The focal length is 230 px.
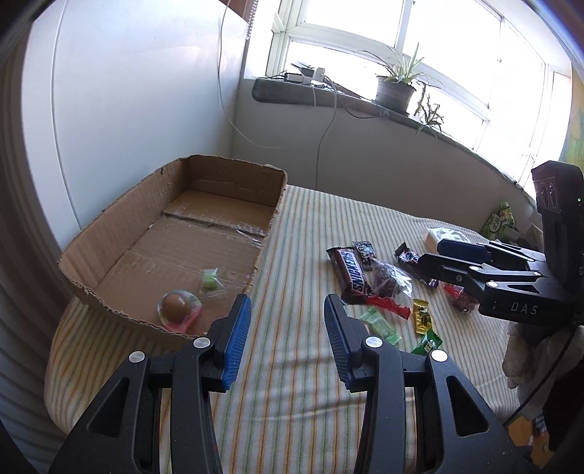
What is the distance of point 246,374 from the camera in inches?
5.97

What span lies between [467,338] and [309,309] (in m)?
0.219

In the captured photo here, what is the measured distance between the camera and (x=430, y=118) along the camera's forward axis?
18.20 inches

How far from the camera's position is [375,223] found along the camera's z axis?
0.361 m

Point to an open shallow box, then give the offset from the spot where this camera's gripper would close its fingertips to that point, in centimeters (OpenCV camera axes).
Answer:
(175, 233), offset (-13.8, -4.6, 12.3)

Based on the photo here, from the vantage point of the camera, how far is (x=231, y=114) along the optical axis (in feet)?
1.957

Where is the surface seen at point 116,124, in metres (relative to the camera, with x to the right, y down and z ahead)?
(-0.208, -0.143, 0.186)

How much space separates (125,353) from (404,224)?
45.3 centimetres

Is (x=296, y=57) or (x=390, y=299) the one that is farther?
(x=296, y=57)

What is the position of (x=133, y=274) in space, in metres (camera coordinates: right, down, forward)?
(-0.159, 0.033, 0.192)

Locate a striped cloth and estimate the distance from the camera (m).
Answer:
[292, 400], 0.140 m

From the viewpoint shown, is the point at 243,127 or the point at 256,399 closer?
the point at 256,399

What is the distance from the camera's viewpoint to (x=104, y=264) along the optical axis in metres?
0.177

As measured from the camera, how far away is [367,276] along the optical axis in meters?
0.263

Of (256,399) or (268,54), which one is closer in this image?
(256,399)

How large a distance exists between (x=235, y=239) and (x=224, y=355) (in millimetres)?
204

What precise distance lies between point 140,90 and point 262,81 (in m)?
0.477

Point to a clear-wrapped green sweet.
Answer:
(211, 281)

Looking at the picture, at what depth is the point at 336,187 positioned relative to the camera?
0.748 m

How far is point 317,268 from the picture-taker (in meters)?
0.260
